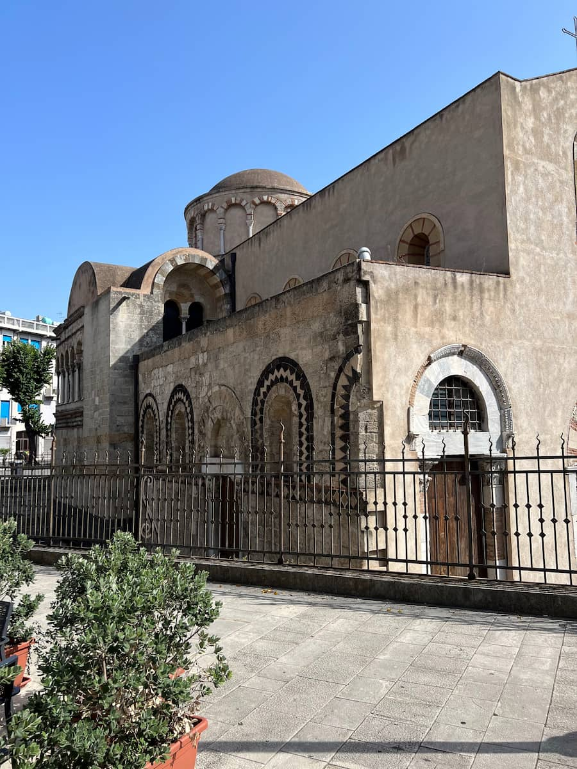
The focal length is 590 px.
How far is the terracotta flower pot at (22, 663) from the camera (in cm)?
361.1
